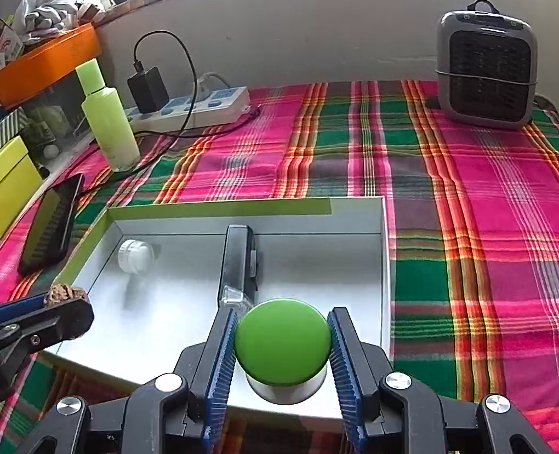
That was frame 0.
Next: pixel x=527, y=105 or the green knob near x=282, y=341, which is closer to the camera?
The green knob near x=282, y=341
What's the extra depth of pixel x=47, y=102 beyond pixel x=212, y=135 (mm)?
67 mm
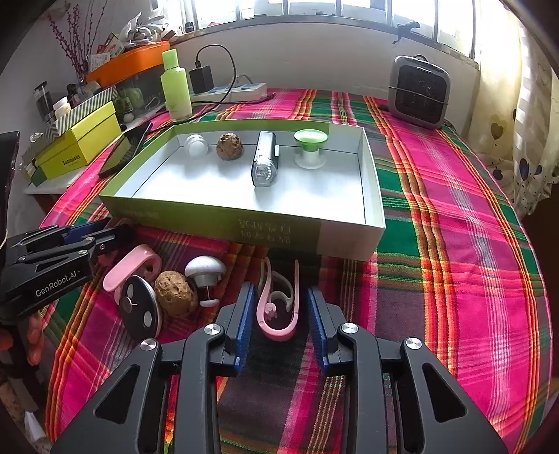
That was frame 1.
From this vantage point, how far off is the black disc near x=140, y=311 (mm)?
105 mm
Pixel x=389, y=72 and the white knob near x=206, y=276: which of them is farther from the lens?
Pixel x=389, y=72
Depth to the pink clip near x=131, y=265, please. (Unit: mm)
122 mm
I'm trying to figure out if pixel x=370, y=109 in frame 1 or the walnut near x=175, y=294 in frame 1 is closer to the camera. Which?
The walnut near x=175, y=294 in frame 1
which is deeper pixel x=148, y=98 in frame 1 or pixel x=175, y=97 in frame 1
Pixel x=148, y=98 in frame 1
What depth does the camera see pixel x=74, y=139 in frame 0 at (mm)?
566 mm
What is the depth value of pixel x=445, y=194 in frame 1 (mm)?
181 mm
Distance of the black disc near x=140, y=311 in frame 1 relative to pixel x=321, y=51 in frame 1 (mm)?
647 mm
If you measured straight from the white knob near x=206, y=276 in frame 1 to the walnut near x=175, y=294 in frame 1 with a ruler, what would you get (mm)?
22 mm
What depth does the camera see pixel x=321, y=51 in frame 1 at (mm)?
411 mm
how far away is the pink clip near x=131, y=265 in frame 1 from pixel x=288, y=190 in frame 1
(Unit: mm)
142 mm
